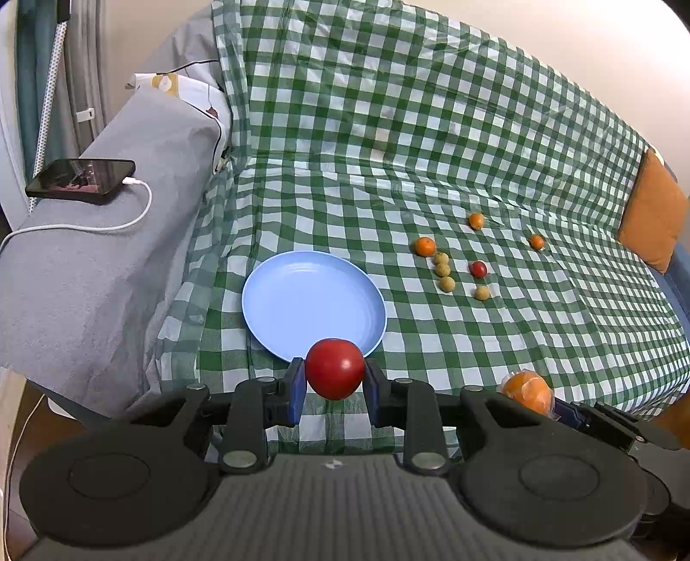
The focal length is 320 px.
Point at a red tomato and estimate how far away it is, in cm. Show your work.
Position in the image: (335, 375)
Opposite edges: (335, 338), (335, 400)
Apparent size = 400 - 338 = 62 px
Physical size ≈ 2.9 cm
Distance = focal length * physical size / apparent size = 320 * 2.9 / 62 = 15.0 cm
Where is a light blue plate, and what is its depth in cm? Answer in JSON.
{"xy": [302, 297], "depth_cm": 45.7}
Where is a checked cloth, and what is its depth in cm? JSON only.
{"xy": [431, 129], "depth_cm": 70.5}
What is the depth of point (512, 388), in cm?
18.6
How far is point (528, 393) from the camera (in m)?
0.176
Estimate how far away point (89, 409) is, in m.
0.216
